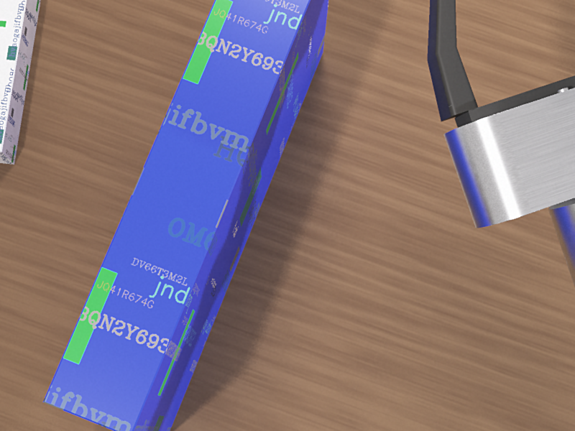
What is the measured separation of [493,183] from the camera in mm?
500

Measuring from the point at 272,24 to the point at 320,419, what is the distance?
0.300 m

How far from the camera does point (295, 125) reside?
83.7 cm

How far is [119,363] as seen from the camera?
1.986ft

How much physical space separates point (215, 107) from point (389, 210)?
23.1 cm

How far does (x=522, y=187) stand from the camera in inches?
19.58

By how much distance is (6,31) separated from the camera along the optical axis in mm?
808

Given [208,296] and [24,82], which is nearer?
[208,296]

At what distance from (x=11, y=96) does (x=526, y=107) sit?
432mm

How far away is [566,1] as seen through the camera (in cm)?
85.7

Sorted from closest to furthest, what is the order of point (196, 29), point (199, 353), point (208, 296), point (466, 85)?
point (466, 85)
point (208, 296)
point (199, 353)
point (196, 29)

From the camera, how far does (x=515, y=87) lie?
2.767ft

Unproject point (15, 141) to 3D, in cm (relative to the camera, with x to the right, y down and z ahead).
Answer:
(-20.2, -5.5, 82.5)

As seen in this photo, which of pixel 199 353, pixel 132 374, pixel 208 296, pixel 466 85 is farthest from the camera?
pixel 199 353

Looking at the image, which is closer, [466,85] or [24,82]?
[466,85]

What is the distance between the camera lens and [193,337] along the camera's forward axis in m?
0.716

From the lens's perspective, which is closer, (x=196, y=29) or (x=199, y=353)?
(x=199, y=353)

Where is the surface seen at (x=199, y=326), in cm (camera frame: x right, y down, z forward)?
(-5.7, 7.2, 72.4)

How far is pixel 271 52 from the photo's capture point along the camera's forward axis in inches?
25.20

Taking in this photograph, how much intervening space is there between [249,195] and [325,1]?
0.453ft

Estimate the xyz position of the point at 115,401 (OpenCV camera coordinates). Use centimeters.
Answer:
(-9.3, 10.1, 60.2)

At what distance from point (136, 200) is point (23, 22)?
0.255 meters

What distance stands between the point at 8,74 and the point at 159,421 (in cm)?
27.9
